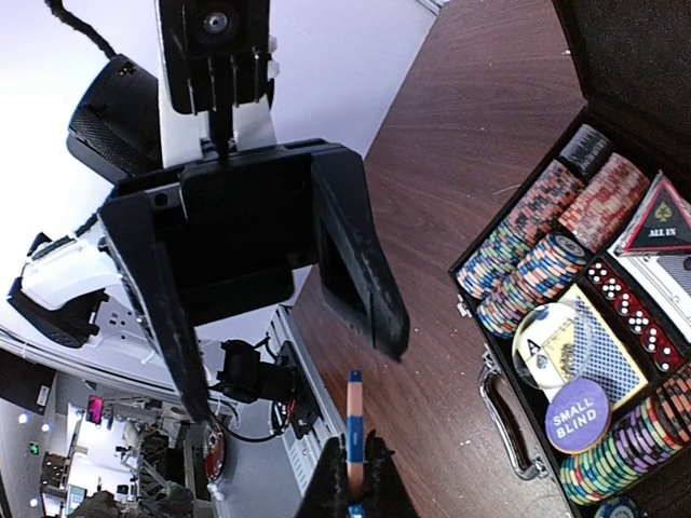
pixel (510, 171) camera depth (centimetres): 35.2
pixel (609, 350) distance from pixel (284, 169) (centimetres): 22.0
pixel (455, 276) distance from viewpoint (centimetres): 32.6
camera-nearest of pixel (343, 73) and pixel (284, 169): pixel (284, 169)
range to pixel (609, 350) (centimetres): 19.0
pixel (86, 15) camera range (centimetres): 41.7
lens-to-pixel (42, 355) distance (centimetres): 57.8
